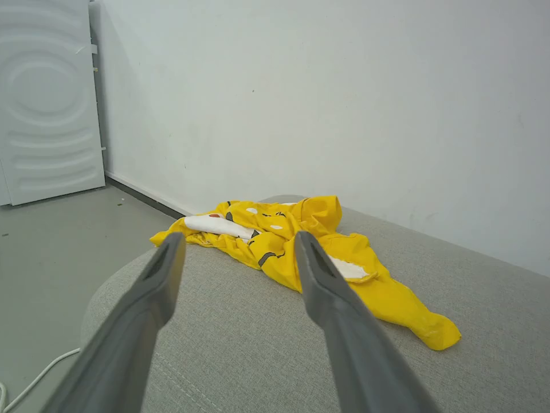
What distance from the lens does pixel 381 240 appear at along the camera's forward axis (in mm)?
475

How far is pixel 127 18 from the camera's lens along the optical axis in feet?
3.447

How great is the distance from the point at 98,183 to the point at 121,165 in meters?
0.159

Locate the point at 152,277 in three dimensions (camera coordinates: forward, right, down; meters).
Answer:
(0.079, -0.036, 0.021)

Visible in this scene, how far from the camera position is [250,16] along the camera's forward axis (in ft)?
2.564

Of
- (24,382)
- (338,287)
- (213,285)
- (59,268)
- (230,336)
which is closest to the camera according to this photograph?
(338,287)

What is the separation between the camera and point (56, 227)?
109.1 cm

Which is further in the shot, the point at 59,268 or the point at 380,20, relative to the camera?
the point at 59,268

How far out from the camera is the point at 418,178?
68.8 centimetres

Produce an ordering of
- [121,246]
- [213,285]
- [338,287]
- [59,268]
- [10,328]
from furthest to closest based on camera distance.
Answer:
1. [121,246]
2. [59,268]
3. [10,328]
4. [213,285]
5. [338,287]

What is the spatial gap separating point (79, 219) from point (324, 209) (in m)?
1.183

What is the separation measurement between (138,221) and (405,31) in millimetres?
1162

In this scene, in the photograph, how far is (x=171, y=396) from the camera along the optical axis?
9.64 inches

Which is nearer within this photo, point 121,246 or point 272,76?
point 272,76

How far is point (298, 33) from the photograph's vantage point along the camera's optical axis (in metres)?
0.730

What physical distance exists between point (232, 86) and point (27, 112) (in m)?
0.878

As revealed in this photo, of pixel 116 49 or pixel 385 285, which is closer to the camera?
pixel 385 285

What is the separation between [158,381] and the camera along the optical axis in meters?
0.257

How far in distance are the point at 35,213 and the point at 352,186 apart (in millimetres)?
1352

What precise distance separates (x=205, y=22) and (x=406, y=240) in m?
0.867

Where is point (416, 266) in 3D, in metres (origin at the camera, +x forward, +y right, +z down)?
(0.412, 0.196, 0.084)

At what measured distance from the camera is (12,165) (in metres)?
1.062

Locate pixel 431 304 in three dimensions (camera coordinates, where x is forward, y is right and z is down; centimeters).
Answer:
(33.9, 17.8, 11.3)
